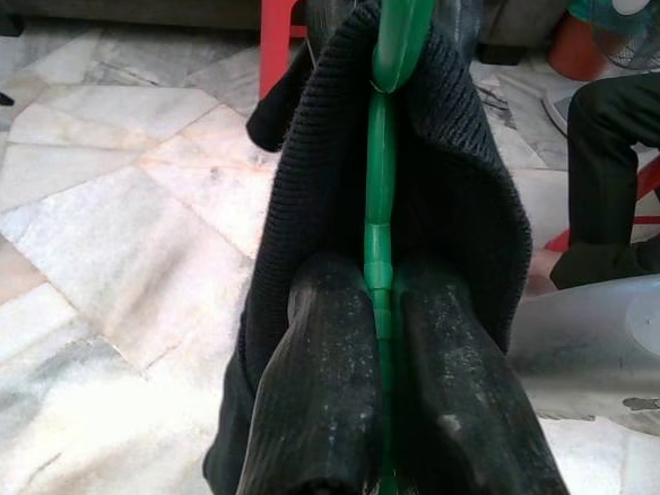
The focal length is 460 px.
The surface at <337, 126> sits 8.1 centimetres from the camera.
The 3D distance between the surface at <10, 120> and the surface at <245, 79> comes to 62.4 centimetres.
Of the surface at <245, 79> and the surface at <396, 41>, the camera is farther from the surface at <245, 79>.
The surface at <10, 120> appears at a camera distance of 120.3 centimetres.
